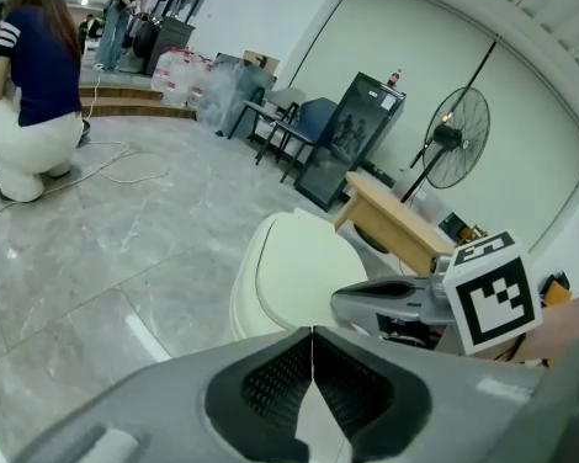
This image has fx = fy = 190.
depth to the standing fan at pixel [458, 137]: 0.94 m
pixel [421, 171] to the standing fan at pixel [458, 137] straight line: 0.67 m
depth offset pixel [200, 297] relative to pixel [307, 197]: -0.99 m
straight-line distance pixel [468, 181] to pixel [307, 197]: 1.69 m
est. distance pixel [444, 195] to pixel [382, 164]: 0.74 m
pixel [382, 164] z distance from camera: 1.78 m
